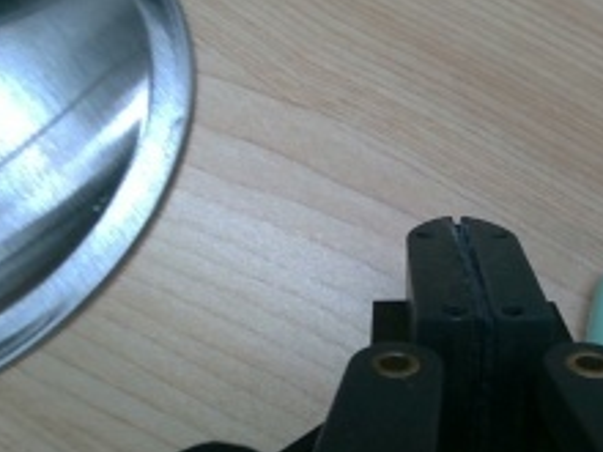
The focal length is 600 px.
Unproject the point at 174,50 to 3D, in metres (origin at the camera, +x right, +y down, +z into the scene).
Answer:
(-0.031, -0.044, 0.158)

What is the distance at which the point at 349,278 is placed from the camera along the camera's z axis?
0.13m

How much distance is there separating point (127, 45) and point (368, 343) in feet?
0.32

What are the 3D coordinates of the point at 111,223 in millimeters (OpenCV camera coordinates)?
(-43, -1, 146)

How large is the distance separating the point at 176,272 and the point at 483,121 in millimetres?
81

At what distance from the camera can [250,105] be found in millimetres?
152

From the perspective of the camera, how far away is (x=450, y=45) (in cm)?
15.0

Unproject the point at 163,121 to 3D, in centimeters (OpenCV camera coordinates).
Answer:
(-3.2, -2.5, 15.2)

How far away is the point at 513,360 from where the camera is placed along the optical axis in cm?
7.4

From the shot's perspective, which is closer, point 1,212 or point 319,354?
point 319,354

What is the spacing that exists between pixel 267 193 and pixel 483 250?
0.214ft

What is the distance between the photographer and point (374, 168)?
0.466ft

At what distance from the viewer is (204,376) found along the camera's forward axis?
0.433 ft

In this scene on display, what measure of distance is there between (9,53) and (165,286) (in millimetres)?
78

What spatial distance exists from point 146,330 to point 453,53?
0.10 meters

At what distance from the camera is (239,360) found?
5.19 inches

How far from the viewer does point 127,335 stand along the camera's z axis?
5.42 inches

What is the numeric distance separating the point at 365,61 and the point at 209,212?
54 millimetres

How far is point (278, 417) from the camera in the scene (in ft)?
0.41
